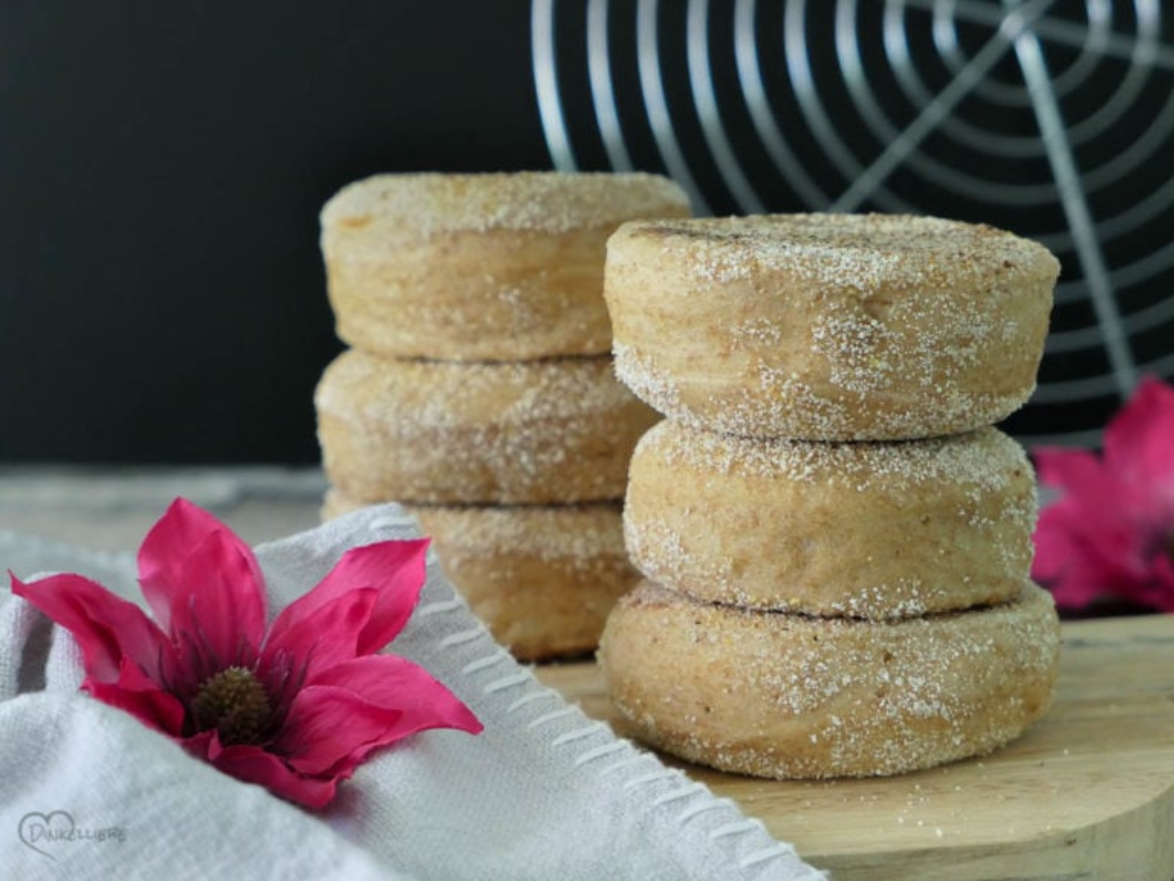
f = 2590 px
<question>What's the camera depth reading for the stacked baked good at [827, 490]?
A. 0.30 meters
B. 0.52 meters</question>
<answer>B.</answer>
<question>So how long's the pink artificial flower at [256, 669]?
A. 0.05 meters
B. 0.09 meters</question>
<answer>B.</answer>
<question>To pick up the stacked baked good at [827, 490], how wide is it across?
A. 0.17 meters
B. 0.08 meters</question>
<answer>B.</answer>
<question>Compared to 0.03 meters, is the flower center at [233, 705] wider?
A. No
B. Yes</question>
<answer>A.</answer>
